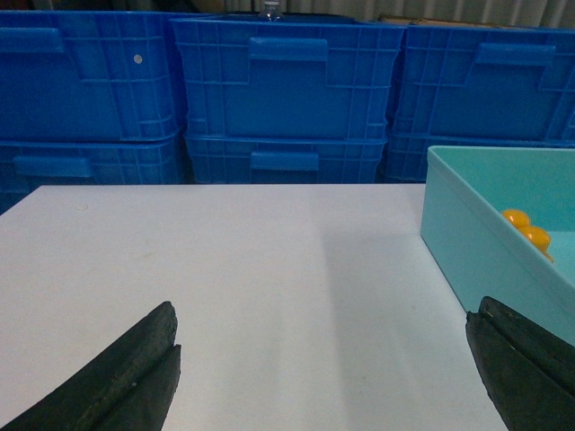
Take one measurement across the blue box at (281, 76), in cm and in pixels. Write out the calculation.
Physical size ≈ 28.3 cm
Edge pixels: (185, 74), (390, 80)
Size in the image = sqrt((390 - 185)^2 + (80 - 74)^2) = 205 px
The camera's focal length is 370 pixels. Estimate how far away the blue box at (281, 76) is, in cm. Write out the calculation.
Depth = focal length * physical size / size in the image = 370 * 28.3 / 205 = 51.1 cm
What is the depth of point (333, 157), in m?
0.556
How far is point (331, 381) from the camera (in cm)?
25.1
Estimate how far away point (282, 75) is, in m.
0.495
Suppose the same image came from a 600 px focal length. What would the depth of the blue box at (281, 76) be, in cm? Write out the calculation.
Depth = focal length * physical size / size in the image = 600 * 28.3 / 205 = 82.8 cm
